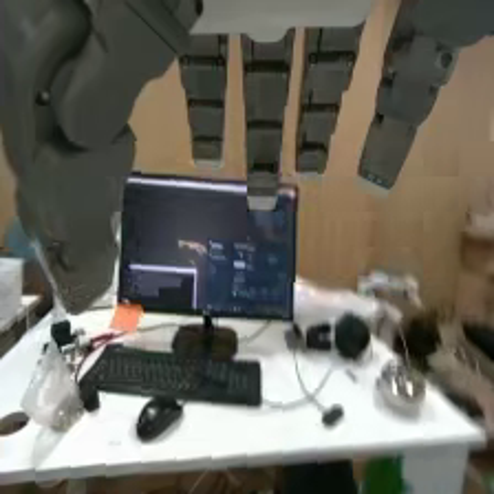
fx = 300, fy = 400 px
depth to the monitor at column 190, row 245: 94 cm
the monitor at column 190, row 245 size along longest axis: 54 cm
